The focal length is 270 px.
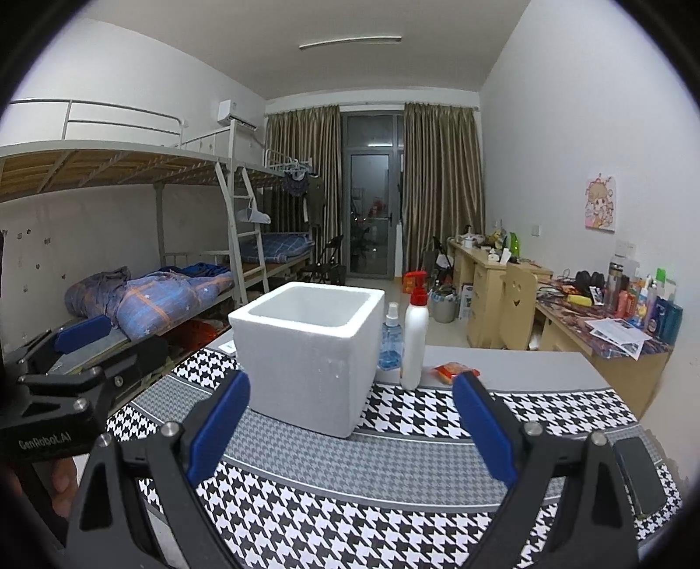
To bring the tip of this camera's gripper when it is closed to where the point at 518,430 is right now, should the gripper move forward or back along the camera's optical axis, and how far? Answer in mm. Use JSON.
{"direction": "back", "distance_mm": 59}

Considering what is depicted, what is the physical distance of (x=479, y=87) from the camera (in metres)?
2.69

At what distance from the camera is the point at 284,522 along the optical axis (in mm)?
200

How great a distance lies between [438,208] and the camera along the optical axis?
3536 millimetres

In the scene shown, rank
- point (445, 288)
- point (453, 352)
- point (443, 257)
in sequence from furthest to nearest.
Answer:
point (443, 257) > point (445, 288) > point (453, 352)

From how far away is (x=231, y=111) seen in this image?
2.56 metres

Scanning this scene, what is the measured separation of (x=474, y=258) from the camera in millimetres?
2022

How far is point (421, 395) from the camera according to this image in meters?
0.42

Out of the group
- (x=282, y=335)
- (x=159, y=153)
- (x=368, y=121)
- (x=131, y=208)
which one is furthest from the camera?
(x=368, y=121)

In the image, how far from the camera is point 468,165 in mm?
3239

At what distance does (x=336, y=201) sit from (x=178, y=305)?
3000 mm

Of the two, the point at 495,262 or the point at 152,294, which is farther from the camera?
the point at 495,262

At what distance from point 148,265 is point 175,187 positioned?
0.88 m

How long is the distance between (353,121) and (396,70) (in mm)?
1112

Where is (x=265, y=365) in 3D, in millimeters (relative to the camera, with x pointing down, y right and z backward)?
(86, -109, -326)

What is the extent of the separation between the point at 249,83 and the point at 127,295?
3622mm

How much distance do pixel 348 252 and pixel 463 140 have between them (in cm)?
249.8

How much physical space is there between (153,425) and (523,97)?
314.8 cm

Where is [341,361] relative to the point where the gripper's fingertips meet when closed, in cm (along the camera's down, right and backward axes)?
(3.2, -1.1, -15.7)

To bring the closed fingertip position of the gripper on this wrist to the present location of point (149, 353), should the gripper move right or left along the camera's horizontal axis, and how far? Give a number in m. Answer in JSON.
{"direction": "left", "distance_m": 0.101}

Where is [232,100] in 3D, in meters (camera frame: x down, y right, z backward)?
(-2.758, -1.653, -2.706)

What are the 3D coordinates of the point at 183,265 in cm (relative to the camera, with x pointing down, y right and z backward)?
(-33.7, -172.7, -238.1)

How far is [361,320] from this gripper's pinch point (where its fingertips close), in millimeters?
191

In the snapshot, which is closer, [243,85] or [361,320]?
[361,320]

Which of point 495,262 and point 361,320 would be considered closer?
point 361,320

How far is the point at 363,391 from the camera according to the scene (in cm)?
36.9

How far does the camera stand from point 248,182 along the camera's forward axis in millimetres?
2004
